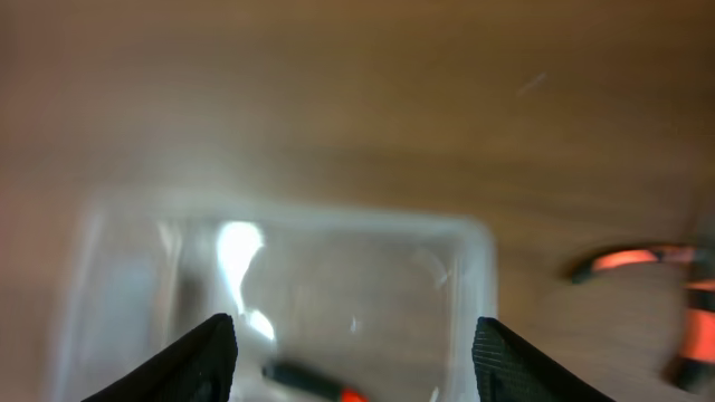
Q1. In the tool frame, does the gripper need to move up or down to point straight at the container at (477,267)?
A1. Down.

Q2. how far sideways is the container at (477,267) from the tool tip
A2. 109 millimeters to the right.

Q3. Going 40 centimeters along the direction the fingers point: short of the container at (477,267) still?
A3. no

